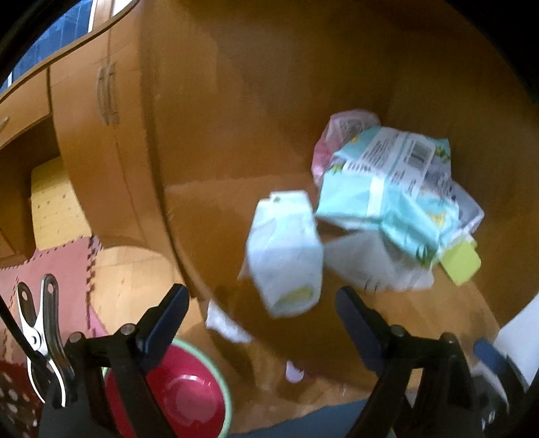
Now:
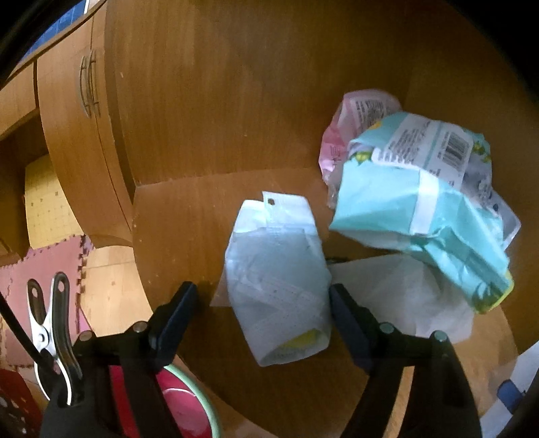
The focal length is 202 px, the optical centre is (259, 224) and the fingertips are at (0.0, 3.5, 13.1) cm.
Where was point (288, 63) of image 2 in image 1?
[288, 91]
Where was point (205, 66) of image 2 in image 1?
[224, 95]
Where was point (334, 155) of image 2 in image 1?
[323, 163]
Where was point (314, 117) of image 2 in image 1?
[310, 131]
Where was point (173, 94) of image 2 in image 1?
[200, 116]
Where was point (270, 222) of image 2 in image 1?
[277, 214]
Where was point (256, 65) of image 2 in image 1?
[262, 95]
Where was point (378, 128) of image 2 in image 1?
[356, 141]
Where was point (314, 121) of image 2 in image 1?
[310, 135]
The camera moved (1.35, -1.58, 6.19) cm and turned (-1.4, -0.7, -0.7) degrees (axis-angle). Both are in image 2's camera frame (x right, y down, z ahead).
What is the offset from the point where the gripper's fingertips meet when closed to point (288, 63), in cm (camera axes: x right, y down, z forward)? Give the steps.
Same point in image 1: (288, 91)
Lens distortion: too large to triangulate
Estimated depth ≈ 15.8 cm
Right of the camera ≈ 2.9 cm
Down from the camera ≈ -16.5 cm
From the fingertips = (right, down, depth) − fingertips = (2.9, -16.5, 15.8) − (0.0, 3.5, 13.1) = (2.9, -20.0, 2.7) cm
Would closing now pinch that exact spot? no
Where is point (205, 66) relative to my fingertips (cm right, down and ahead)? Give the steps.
Same point in image 1: (224, 95)
Lens distortion: too large to triangulate
Estimated depth ≈ 14.3 cm
Right of the camera ≈ -5.1 cm
Down from the camera ≈ -14.8 cm
From the fingertips = (right, down, depth) − fingertips = (-5.1, -14.8, 14.3) − (0.0, 3.5, 13.1) = (-5.1, -18.3, 1.2) cm
Would closing now pinch that exact spot? no
